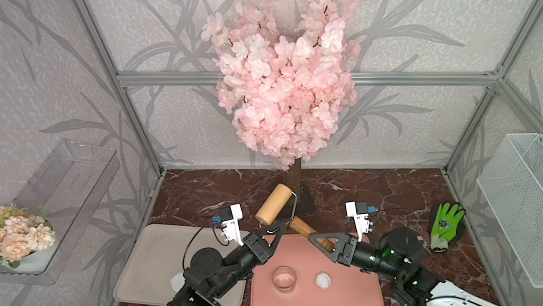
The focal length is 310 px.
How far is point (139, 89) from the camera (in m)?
1.005
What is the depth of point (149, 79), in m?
0.948
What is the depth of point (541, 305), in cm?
82.5
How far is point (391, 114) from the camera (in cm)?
109.2
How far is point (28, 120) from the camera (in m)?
0.667
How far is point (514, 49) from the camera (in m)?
0.883
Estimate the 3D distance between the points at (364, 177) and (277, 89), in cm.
67.4
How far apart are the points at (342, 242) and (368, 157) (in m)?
0.687
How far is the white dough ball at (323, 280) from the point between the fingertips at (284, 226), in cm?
29.8
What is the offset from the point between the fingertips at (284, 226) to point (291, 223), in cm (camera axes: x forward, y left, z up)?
0.1, -1.7, 0.6
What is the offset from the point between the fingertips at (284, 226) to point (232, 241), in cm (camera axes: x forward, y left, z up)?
-3.7, 10.8, -2.8
